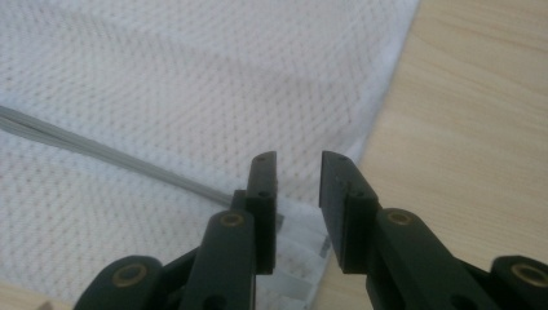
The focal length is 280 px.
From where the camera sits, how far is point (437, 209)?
0.518ft

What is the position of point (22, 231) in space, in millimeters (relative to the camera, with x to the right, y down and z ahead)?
(-147, 45, 164)

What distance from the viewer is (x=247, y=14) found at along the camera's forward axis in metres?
0.169

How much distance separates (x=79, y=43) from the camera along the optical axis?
172 millimetres

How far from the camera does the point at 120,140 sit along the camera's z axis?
165 mm

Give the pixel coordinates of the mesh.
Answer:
[162, 83]

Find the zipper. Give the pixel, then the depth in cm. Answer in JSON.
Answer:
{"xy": [97, 147], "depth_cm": 16.5}

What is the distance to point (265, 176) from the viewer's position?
9.1 centimetres

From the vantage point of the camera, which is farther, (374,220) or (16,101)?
(16,101)

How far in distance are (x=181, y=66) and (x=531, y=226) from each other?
0.718ft

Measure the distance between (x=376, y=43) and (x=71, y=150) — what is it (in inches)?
7.58

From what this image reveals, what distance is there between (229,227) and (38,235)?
0.527 ft

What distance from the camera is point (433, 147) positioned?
0.162 m

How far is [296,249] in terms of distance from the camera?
0.514 ft

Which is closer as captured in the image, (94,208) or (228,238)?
(228,238)

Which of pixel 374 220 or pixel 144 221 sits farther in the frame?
pixel 144 221

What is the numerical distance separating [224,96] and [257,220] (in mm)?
105

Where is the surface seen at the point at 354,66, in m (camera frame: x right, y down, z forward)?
(0.048, -0.052, 0.166)

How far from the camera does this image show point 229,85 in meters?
0.166
